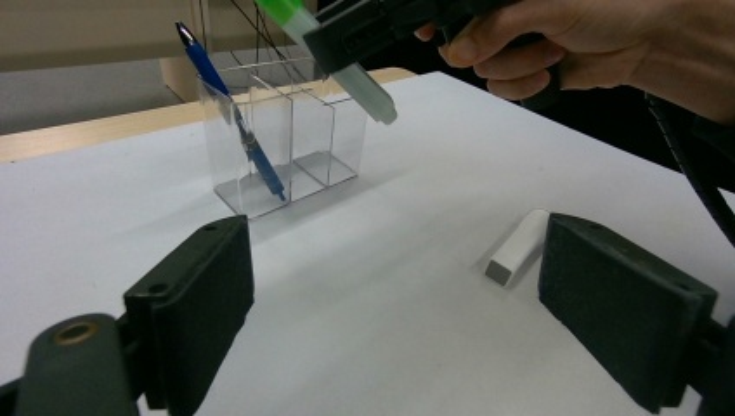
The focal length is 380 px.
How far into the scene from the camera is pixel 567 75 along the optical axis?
22.2 centimetres

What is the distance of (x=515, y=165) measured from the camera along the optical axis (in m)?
0.437

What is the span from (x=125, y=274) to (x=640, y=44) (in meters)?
0.331

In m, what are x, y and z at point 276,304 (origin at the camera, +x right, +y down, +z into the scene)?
(-0.059, 0.062, 0.244)

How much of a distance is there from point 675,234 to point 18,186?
588 millimetres

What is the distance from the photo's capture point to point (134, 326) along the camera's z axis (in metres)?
0.061

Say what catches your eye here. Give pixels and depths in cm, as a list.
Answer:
- small white rectangular eraser (519, 248): 28.8 cm
- blue ballpoint pen (234, 111): 24.5 cm

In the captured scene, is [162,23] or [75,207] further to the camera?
[162,23]

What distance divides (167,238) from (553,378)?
27.8 cm

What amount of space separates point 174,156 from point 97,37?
133.2cm

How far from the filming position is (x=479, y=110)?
558 millimetres

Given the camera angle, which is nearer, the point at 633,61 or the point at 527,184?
the point at 633,61

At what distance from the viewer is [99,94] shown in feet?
6.135

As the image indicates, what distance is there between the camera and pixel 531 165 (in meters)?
0.442

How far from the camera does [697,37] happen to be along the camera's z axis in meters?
0.185

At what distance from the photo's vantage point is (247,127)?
25.4 cm

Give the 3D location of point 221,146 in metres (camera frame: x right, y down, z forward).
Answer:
(-0.109, -0.046, 0.281)
